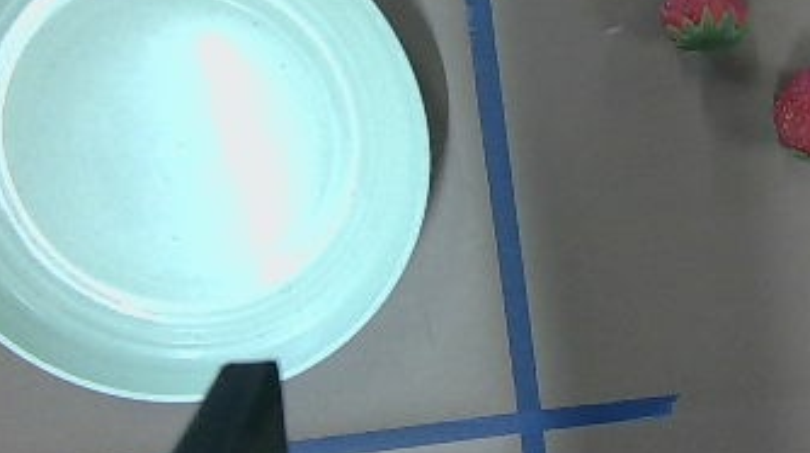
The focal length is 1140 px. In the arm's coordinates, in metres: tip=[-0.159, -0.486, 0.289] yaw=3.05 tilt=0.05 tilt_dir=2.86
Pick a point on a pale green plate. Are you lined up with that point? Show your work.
Pale green plate: at (163, 132)
Spot straight below the gripper: (548, 54)
Offset right in the image ≈ -0.150 m
Offset up in the image ≈ -0.027 m
Image right, in the arm's axes = (cos(yaw), sin(yaw)) = (cos(3.05), sin(3.05)) = (-0.996, 0.091)
Image up, in the arm's axes = (-sin(yaw), cos(yaw)) = (-0.091, -0.996)
Move = offset right · image right + offset up · image up = -0.150 · (-0.996, 0.091) + (-0.027) · (-0.091, -0.996) = (0.152, 0.013) m
Target = tip + move = (-0.159, -0.486) + (0.152, 0.013) = (-0.007, -0.473) m
Distance to move = √(0.152² + 0.013²) = 0.153 m
Lined up (within 0.02 m)? 0.153 ≥ 0.02, so no
